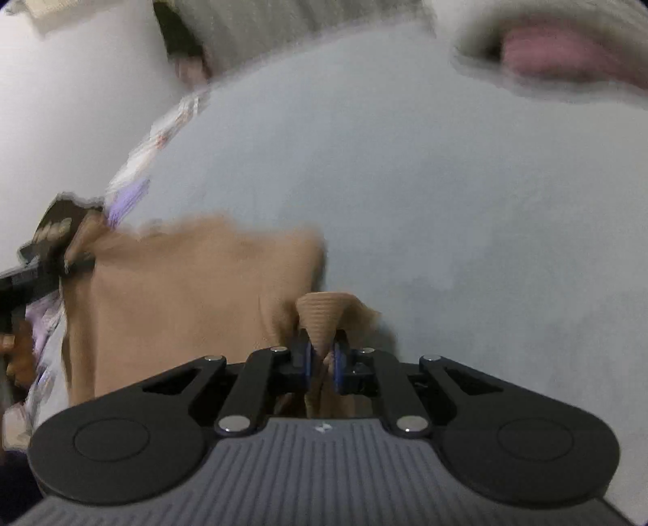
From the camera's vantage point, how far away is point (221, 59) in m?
2.168

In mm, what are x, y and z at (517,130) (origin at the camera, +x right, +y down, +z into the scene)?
(215, -150, 263)

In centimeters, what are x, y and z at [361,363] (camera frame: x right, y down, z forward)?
(1.2, 3.4, 9.8)

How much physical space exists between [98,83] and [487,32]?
2.433 meters

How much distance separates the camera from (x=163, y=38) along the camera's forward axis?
72.41 inches

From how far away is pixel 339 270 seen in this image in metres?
0.253

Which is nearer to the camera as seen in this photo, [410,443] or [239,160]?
[410,443]

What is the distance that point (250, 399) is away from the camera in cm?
6.7

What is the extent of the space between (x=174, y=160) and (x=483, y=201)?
81.1 cm

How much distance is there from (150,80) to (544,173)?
2.753 meters

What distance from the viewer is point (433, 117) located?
1.126 ft

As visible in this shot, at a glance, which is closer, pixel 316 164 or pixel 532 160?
pixel 532 160

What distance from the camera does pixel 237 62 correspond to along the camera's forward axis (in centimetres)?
218.7

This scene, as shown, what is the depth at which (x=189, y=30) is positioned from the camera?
185.7 cm

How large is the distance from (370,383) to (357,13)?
2506 mm

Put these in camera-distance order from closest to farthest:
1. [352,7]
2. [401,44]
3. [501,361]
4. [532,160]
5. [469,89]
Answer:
[501,361] → [532,160] → [469,89] → [401,44] → [352,7]

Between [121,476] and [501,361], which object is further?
[501,361]

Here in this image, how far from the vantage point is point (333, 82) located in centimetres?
59.1

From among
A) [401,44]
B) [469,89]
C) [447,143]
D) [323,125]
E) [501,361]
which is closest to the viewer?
[501,361]

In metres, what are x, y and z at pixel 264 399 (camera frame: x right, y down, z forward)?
(-0.015, 0.033, 0.067)

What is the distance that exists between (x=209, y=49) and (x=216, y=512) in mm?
3037

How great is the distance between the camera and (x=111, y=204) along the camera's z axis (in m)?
0.781

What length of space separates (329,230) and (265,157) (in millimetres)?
245
